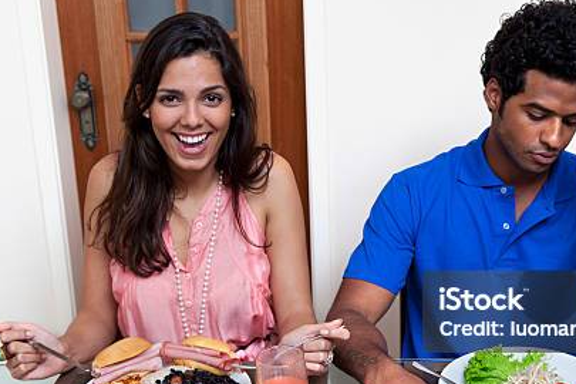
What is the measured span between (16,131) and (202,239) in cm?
89

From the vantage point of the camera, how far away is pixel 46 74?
2239 mm

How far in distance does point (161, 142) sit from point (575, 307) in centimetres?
87

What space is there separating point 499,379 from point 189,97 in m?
0.82

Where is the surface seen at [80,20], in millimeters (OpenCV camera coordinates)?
(-594, -492, 2325)

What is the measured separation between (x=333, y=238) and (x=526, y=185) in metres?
0.77

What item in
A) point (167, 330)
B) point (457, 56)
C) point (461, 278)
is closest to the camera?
point (461, 278)

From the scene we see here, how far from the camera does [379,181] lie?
2196 millimetres

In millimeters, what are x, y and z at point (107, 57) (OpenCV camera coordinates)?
(-526, -392, 2359)

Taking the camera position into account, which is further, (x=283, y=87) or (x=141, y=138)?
(x=283, y=87)

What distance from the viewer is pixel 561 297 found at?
1.30 m

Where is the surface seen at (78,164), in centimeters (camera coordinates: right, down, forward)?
(-63, -8, 243)

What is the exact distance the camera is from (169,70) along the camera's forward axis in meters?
1.57

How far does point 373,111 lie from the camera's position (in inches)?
84.4

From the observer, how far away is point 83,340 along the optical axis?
157cm

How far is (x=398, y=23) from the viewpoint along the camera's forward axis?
2078mm

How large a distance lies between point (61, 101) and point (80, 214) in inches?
14.4

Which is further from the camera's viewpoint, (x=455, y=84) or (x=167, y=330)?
(x=455, y=84)

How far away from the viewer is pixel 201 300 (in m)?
1.65

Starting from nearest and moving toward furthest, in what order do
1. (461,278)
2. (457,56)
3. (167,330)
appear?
(461,278), (167,330), (457,56)

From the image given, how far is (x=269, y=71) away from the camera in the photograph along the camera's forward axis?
7.58 feet

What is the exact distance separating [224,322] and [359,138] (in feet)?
2.41

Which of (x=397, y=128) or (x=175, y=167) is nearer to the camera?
(x=175, y=167)
